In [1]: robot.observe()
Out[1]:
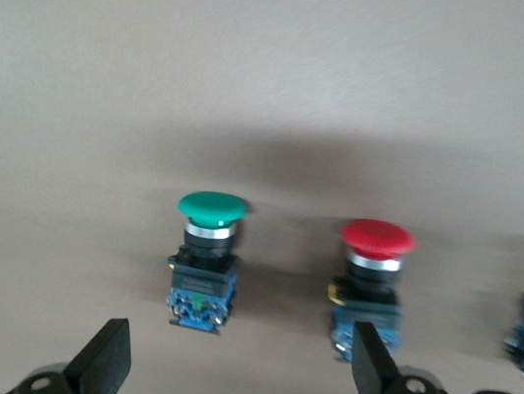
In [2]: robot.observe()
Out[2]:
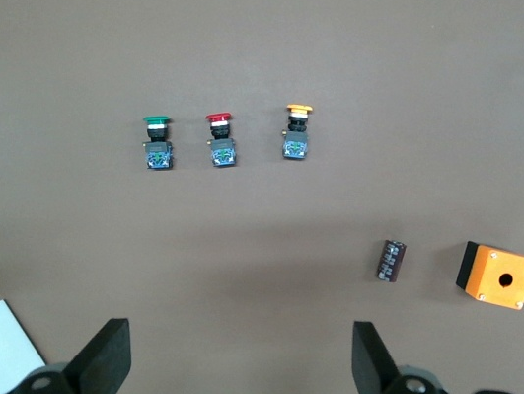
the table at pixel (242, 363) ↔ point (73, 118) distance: 48.1 cm.
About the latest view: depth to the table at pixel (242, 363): 64.0 cm.
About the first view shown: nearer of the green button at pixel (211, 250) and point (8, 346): The green button at pixel (211, 250).
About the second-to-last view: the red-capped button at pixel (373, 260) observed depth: 20.1 cm.
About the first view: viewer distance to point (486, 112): 20.6 cm.
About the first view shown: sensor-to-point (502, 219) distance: 21.6 cm.
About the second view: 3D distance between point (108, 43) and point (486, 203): 64.3 cm.
